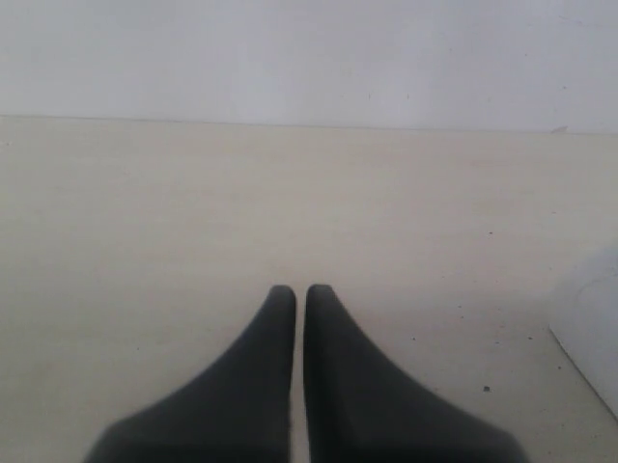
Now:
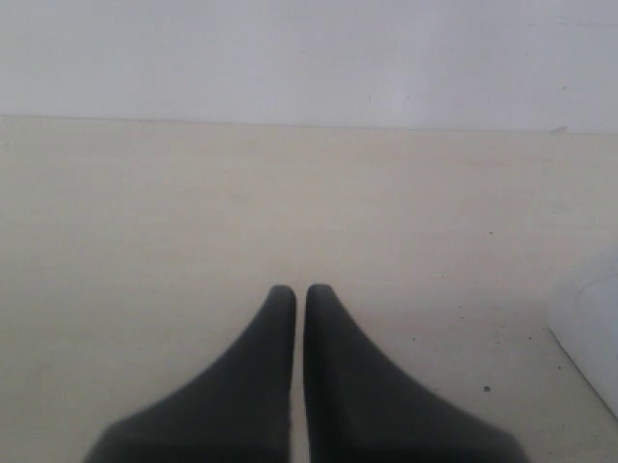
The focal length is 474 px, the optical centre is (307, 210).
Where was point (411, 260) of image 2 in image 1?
[411, 261]
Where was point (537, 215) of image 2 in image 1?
[537, 215]
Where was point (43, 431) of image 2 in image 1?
[43, 431]
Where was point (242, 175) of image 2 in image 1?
[242, 175]
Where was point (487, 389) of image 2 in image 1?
[486, 388]
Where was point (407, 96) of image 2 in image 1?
[407, 97]
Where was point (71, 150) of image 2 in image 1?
[72, 151]
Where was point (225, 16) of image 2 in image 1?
[225, 17]
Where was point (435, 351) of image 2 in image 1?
[434, 351]
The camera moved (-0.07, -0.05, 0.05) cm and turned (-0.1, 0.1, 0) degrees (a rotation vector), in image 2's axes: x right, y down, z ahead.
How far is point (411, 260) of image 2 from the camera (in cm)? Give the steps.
Same point in image 1: (411, 261)
Lens distortion: small
With the camera's turn undone = (411, 261) rotated by (0.1, -0.1, 0) degrees = (410, 260)
Shift in x = 410 − 411 = -1 px, too small to triangulate
Estimated depth ≈ 44.4 cm
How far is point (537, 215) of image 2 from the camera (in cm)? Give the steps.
Same point in image 1: (537, 215)
Lens distortion: small
With the camera's turn undone = (537, 215) rotated by (0.1, -0.1, 0) degrees = (536, 214)
Shift in x = 536 − 537 = -1 px, too small to triangulate
Estimated depth ≈ 52.1 cm
